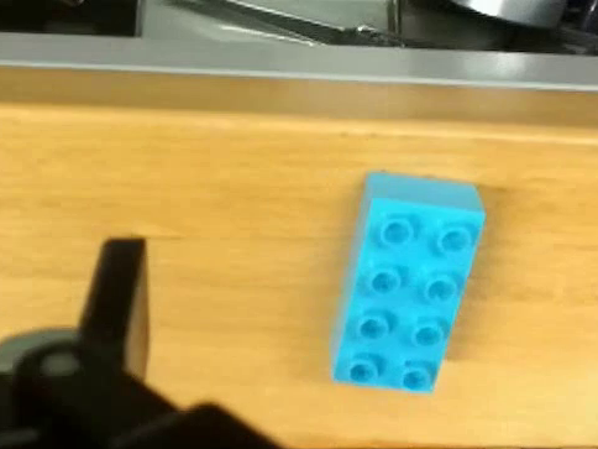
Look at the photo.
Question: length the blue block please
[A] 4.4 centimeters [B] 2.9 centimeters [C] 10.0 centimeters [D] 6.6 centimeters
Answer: D

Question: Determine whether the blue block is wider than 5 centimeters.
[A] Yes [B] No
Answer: B

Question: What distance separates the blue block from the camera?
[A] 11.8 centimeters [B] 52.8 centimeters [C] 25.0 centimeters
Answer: C

